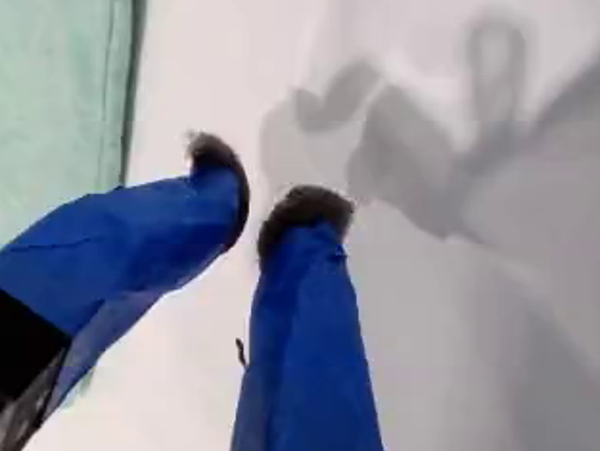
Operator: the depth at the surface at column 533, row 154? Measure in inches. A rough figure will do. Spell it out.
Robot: Six inches
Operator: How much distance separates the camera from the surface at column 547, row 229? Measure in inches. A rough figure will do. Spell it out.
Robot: Six inches
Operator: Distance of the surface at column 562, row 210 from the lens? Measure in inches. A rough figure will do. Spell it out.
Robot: Six inches
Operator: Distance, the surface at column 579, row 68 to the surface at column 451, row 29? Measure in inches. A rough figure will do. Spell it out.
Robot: One inch
